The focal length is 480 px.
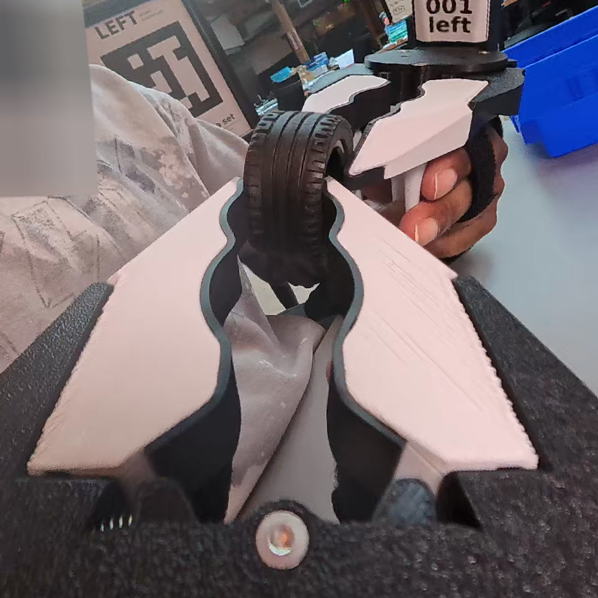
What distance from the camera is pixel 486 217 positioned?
0.882 ft

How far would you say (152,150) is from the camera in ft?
1.189

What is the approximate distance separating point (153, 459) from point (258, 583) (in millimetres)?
22

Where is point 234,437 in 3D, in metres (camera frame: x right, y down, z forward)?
(-0.011, 0.022, 0.083)

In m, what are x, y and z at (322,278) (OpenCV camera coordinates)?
(0.006, -0.007, 0.136)

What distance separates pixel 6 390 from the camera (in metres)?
0.074

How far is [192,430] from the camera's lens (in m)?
0.071

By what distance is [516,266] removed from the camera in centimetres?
36.1

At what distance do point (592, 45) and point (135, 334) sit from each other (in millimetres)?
509

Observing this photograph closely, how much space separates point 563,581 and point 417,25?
272mm

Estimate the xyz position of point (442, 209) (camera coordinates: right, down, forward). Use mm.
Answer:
(63, -41, 209)

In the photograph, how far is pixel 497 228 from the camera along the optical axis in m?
0.425

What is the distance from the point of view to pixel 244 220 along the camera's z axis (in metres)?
0.126

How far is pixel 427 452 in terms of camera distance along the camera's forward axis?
6.9 centimetres

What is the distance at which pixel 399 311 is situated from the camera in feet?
0.291
